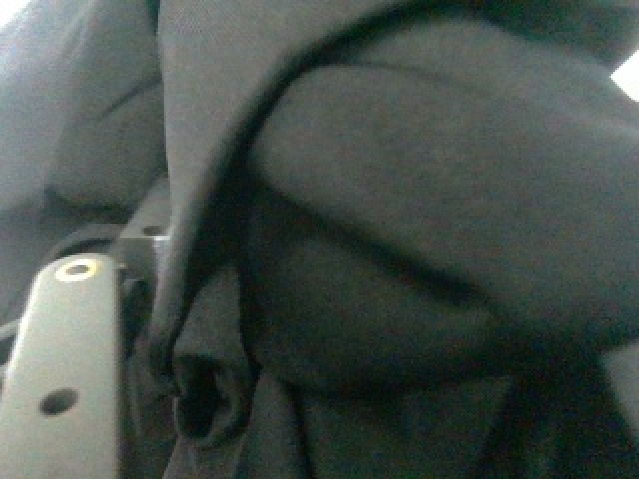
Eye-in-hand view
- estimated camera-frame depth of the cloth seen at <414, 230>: 6.4 cm
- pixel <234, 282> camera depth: 7.9 cm
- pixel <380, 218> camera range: 6.4 cm
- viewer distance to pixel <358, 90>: 6.5 cm
